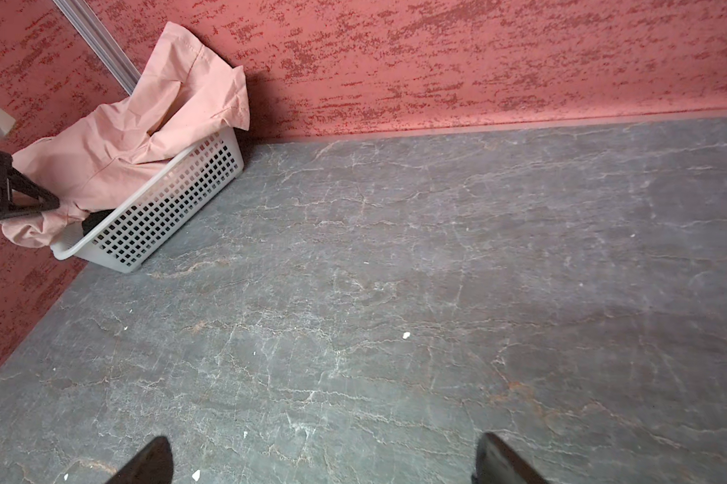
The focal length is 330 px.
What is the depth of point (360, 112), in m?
0.540
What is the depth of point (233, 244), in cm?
51.3
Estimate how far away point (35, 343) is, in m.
0.587
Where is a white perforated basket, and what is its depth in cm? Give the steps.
Pixel: (140, 224)
Edges: (85, 258), (241, 156)
Span in pixels = sqrt((241 - 85)^2 + (258 - 156)^2) = 186 px
Physical span: about 29.1 cm
Distance from the camera = focal length * physical span / span in pixels = 330 * 29.1 / 186 = 51.6 cm
